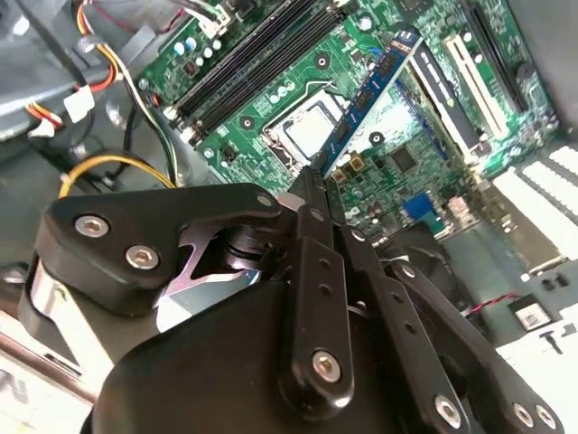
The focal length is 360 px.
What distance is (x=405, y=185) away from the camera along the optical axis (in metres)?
0.31

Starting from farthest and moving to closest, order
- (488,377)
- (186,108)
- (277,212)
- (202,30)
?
(186,108) → (202,30) → (277,212) → (488,377)

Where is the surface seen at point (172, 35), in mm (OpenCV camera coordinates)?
(-86, -134, 267)

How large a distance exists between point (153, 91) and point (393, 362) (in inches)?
10.71

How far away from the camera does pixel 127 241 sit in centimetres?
7.6

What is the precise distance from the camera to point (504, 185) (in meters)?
0.29

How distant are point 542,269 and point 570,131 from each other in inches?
5.20

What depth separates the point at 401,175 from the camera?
0.31m

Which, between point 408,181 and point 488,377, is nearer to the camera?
point 488,377

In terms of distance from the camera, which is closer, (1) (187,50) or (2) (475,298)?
(2) (475,298)

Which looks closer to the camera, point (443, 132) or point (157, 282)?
point (157, 282)

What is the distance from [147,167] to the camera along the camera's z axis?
0.28 metres

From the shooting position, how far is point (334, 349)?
69 mm

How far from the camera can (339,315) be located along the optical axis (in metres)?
0.08

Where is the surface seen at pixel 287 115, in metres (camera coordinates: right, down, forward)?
(0.000, -0.078, 0.282)

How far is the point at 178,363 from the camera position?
0.06 meters

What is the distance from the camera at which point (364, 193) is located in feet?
1.05

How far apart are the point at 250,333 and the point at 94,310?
31 millimetres

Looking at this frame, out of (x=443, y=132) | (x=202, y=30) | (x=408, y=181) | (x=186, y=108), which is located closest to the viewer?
(x=443, y=132)

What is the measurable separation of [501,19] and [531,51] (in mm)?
33

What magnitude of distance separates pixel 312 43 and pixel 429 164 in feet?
0.45

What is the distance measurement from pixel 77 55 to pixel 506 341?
317 millimetres

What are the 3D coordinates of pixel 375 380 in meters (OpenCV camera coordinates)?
(0.018, 0.035, 0.075)
